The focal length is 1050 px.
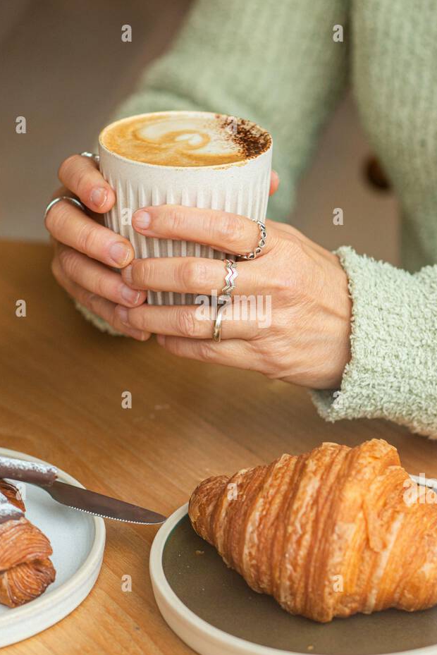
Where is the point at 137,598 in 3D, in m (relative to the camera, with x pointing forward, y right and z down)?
(0.63, -0.05, 0.16)

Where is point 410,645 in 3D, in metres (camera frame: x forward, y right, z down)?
(0.55, 0.10, 0.17)

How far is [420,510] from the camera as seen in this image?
579 mm

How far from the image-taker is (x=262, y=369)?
2.62ft

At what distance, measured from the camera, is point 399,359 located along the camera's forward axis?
787 mm

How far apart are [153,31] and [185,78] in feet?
8.07

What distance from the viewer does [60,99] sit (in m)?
3.15

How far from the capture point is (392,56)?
3.53ft

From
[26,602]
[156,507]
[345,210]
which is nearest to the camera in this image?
[26,602]

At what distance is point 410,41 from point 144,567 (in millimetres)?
643

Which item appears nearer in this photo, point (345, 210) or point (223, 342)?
point (223, 342)

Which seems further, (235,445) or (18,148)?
(18,148)

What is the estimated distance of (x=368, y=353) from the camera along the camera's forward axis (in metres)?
0.78

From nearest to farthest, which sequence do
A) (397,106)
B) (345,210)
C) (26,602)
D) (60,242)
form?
(26,602)
(60,242)
(397,106)
(345,210)

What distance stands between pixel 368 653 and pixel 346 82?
83cm

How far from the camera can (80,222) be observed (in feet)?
2.53

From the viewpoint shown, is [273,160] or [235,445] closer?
[235,445]

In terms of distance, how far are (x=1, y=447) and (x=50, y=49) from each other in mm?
2887

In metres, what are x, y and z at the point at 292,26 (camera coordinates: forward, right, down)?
(1.16, 0.08, -0.33)

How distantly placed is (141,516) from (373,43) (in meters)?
0.63

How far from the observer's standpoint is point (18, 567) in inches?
23.1

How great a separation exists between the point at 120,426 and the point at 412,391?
0.23 meters

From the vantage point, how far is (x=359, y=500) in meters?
0.57
